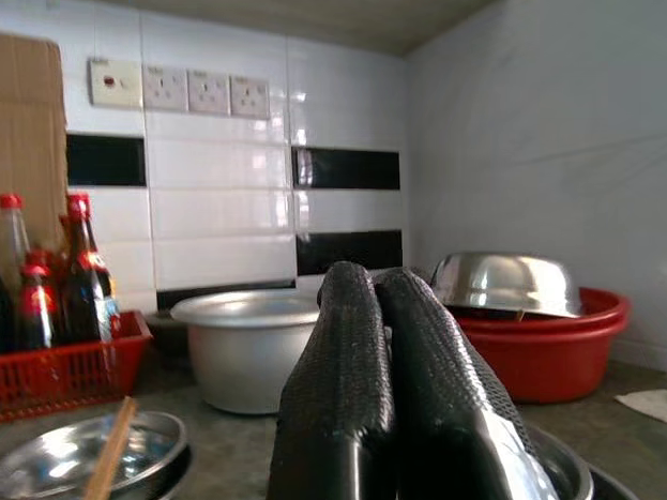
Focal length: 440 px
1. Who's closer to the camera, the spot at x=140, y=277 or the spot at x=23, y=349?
the spot at x=23, y=349
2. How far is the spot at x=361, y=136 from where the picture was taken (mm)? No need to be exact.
980 mm
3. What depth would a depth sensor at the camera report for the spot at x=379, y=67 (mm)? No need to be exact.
1000 mm
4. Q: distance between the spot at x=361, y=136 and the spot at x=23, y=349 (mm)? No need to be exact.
733 mm
